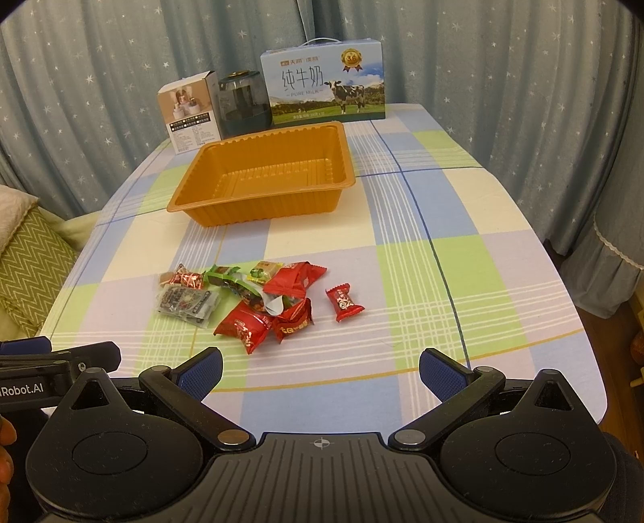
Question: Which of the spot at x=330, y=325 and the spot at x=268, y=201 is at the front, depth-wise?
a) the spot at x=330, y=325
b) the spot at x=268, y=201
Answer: a

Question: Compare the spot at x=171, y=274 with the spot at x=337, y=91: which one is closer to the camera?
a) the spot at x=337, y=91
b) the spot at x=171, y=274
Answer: b

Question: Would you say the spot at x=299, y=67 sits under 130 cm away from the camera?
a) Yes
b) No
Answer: a

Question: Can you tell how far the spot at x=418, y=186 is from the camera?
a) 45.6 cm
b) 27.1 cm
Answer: a

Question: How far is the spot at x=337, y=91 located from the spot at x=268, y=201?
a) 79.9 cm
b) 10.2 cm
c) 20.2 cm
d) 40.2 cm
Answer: d

